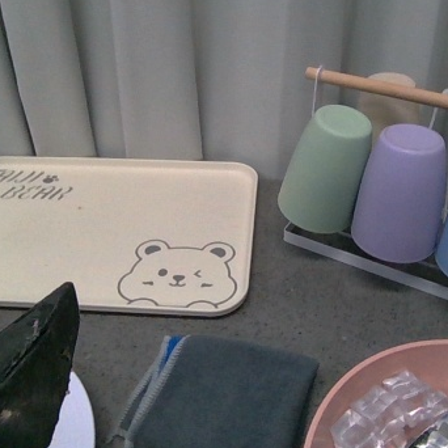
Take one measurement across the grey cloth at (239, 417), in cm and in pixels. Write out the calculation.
True size ≈ 12.9 cm
Edges: (129, 406), (303, 424)
Size in pixels = √((303 − 129)² + (424 − 406)²) = 175 px
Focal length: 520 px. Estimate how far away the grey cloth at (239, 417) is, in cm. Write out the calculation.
Distance = focal length × true size ÷ size in pixels = 520 × 12.9 ÷ 175 = 38.3 cm
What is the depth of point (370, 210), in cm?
45.6
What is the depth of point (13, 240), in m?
0.58
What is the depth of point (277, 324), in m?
0.47
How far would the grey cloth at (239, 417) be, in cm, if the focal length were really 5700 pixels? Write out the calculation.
Distance = focal length × true size ÷ size in pixels = 5700 × 12.9 ÷ 175 = 420.2 cm
